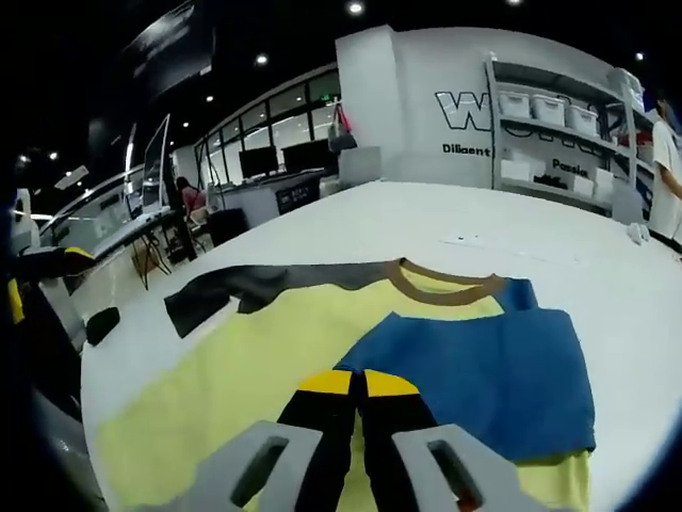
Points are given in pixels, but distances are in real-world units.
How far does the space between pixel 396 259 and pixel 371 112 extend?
2419mm

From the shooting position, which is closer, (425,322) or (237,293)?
(425,322)

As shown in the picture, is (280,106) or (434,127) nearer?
(434,127)

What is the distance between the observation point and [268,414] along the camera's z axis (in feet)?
0.405

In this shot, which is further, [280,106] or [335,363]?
[280,106]

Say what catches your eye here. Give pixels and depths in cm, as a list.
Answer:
- tan collar (442,288): 22.8 cm
- garment (265,352): 17.3 cm

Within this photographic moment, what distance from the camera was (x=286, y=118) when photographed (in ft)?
10.792

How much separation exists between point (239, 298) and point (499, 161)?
1.995 meters

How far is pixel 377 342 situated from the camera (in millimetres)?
168

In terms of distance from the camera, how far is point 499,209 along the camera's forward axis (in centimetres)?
49.7

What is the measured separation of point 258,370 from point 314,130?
385.0cm

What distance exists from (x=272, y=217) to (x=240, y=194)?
1.681 ft

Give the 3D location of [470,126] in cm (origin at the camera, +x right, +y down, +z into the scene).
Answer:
(123.5, -150.0, 181.1)

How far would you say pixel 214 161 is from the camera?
186.30 inches

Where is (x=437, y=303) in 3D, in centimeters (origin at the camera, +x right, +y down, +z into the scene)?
(8.2, 3.5, 20.9)

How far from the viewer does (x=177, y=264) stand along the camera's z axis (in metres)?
2.644

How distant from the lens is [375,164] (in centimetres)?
204.2

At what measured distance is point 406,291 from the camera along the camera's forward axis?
0.230 metres
